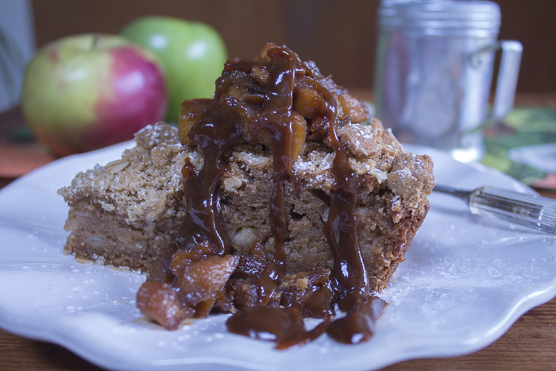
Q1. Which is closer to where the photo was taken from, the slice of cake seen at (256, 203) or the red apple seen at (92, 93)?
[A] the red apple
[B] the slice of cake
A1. B

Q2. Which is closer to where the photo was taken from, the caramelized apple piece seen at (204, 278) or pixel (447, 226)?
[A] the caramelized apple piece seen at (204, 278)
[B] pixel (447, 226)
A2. A

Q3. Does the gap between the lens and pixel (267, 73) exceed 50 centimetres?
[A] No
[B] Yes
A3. A

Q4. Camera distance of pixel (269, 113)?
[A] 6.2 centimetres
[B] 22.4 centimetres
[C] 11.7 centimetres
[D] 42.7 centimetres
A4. B

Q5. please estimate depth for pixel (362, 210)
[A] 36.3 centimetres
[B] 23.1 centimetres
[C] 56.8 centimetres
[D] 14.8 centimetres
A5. B

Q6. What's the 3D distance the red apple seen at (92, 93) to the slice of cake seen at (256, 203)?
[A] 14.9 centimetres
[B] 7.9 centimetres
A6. A

